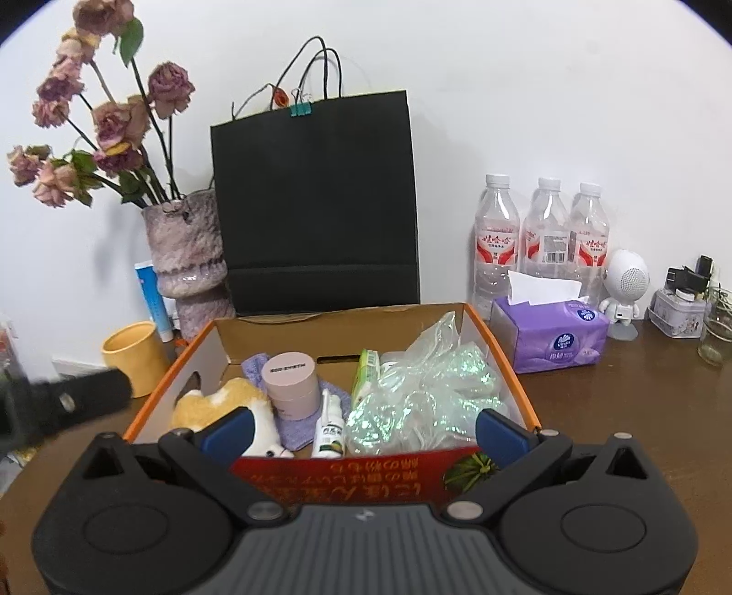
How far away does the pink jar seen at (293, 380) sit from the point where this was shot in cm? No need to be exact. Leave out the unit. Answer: 32
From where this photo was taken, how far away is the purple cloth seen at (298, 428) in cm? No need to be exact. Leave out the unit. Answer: 33
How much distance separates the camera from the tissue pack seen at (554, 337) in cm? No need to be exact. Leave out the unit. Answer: 36
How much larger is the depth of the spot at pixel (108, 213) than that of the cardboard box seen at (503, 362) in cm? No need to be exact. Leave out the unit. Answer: 26
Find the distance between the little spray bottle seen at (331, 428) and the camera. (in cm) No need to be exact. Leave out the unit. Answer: 29
